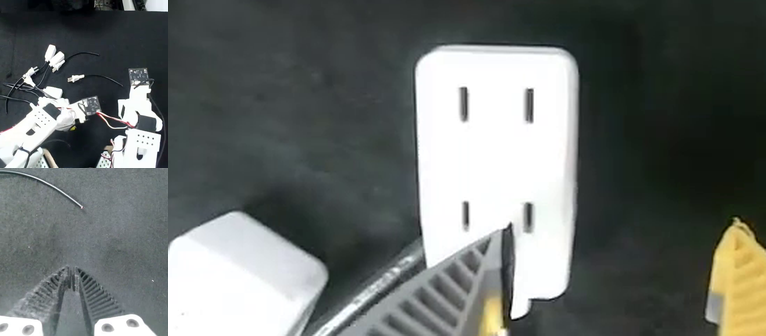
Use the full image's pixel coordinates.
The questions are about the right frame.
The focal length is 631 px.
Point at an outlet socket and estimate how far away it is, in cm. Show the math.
Position in the image: (496, 160)
Opposite edges: (418, 182), (575, 182)
Size in the image = 575 - 418 = 157 px
Real size: about 3.3 cm
Distance from the camera = focal length * real size / size in the image = 631 * 3.3 / 157 = 13.3 cm
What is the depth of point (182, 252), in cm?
14.4
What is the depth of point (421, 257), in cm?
15.0
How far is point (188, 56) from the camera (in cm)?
15.4
